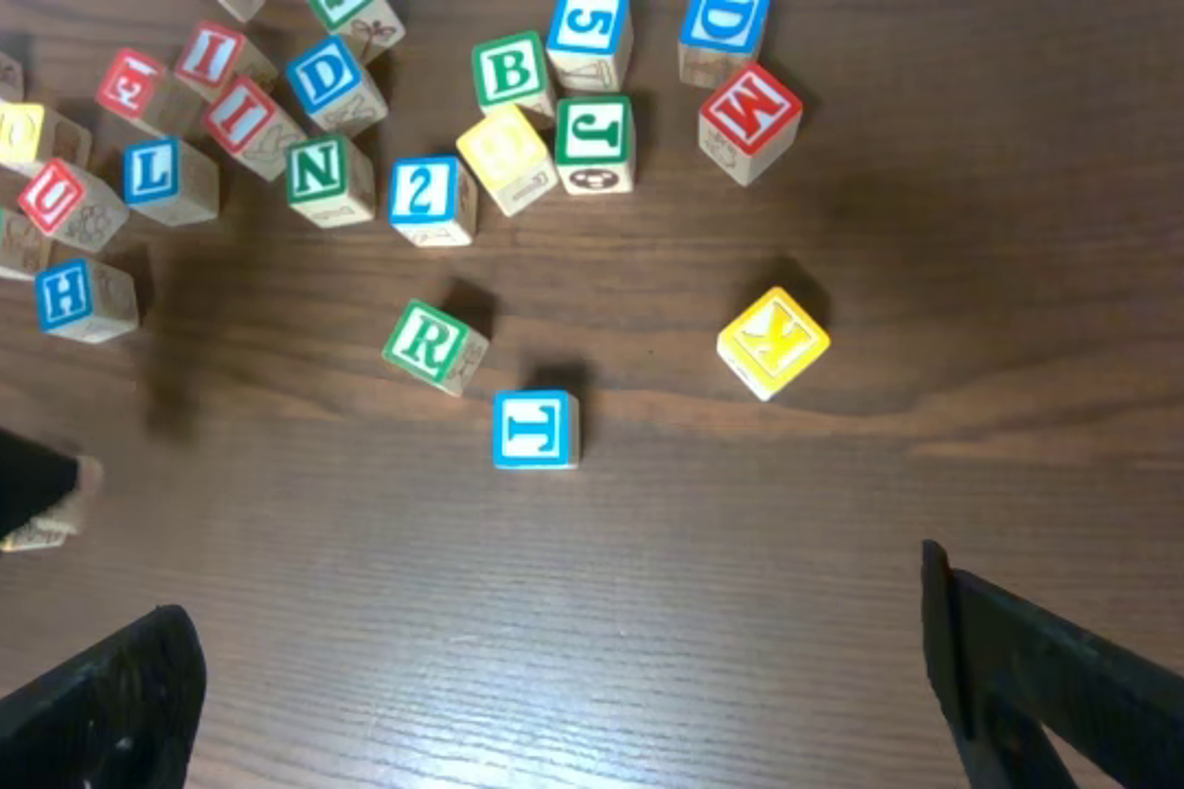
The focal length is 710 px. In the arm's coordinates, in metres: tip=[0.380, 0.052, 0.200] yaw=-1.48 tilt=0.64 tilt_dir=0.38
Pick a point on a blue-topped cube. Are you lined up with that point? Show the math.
Blue-topped cube: at (533, 415)
Going straight down, the gripper lands at: (647, 563)
Offset right in the picture: about -0.042 m
Offset up in the picture: about 0.058 m
Picture right, in the arm's axes = (cos(yaw), sin(yaw)) = (cos(-1.48), sin(-1.48)) = (0.091, -0.996)
Picture up, in the arm's axes = (-sin(yaw), cos(yaw)) = (0.996, 0.091)
Move = offset right * picture right + offset up * picture up = -0.042 * (0.091, -0.996) + 0.058 * (0.996, 0.091) = (0.054, 0.047) m
New position = tip + move = (0.380, 0.052) + (0.054, 0.047) = (0.434, 0.099) m
Length of the move = sqrt(0.054^2 + 0.047^2) = 0.072 m
Lined up (within 0.02 m)? 0.072 >= 0.02, so no
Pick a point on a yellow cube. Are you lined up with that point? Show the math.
Yellow cube: at (503, 150)
Going straight down, the gripper lands at: (647, 563)
Offset right in the picture: about -0.055 m
Offset up in the picture: about 0.171 m
Picture right, in the arm's axes = (cos(yaw), sin(yaw)) = (cos(-1.48), sin(-1.48)) = (0.091, -0.996)
Picture up, in the arm's axes = (-sin(yaw), cos(yaw)) = (0.996, 0.091)
Move = offset right * picture right + offset up * picture up = -0.055 * (0.091, -0.996) + 0.171 * (0.996, 0.091) = (0.165, 0.070) m
New position = tip + move = (0.380, 0.052) + (0.165, 0.070) = (0.545, 0.122) m
Length of the move = sqrt(0.165^2 + 0.070^2) = 0.179 m
Lined up (within 0.02 m)? 0.179 >= 0.02, so no
